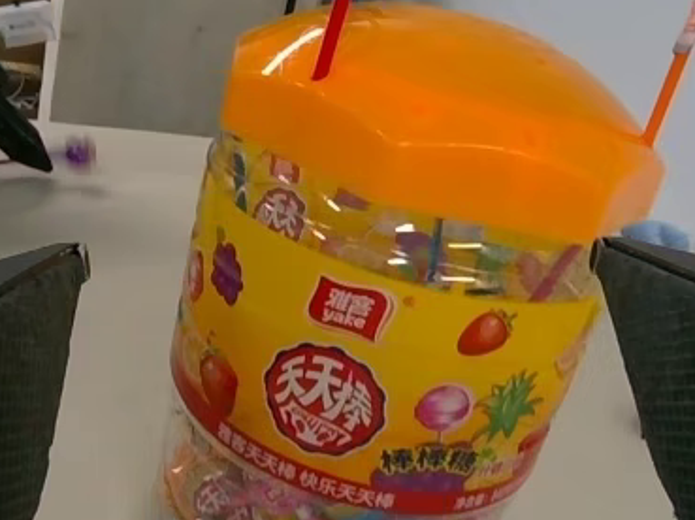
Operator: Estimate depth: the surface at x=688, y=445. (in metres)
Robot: about 0.083 metres
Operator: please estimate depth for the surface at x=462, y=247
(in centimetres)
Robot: about 20.3 centimetres
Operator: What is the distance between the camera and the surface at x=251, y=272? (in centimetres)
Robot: about 22.3 centimetres
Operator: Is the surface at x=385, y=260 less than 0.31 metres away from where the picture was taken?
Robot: yep
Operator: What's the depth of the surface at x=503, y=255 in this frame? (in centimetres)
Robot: about 20.5 centimetres
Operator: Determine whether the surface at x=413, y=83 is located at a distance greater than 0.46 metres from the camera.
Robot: nope
